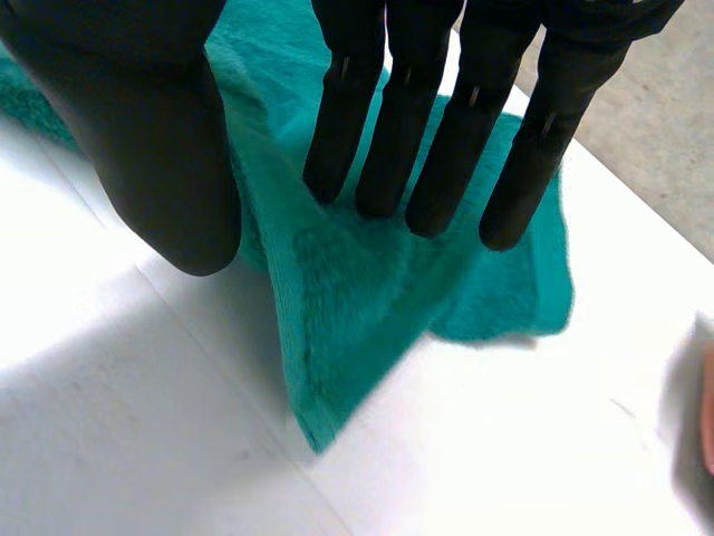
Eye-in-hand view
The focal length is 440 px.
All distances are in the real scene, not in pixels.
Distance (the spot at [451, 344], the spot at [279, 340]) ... 7.9 centimeters
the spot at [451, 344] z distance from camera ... 18.9 centimeters
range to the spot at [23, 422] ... 10.2 centimeters
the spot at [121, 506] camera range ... 10.2 centimeters
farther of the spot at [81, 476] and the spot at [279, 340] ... the spot at [279, 340]
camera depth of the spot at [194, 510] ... 10.8 centimeters
